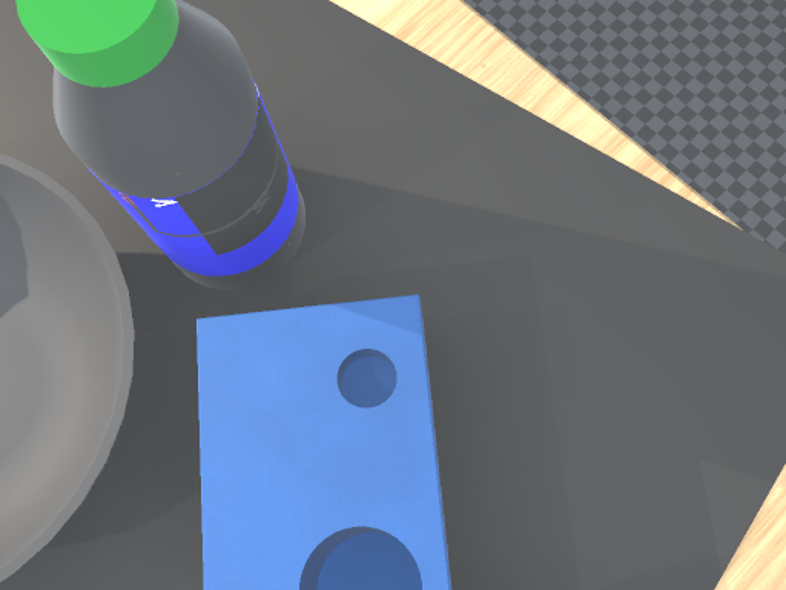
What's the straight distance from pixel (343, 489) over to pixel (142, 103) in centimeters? 11.1 cm.
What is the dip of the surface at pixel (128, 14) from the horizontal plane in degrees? 0°.
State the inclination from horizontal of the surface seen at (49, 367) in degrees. 2°.
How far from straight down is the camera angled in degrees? 18°.
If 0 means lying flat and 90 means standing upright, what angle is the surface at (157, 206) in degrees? 90°.
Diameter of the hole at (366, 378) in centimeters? 1.7 cm.
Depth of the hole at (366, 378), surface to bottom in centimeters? 0.9 cm.
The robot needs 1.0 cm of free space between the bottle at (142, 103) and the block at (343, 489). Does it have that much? Yes.
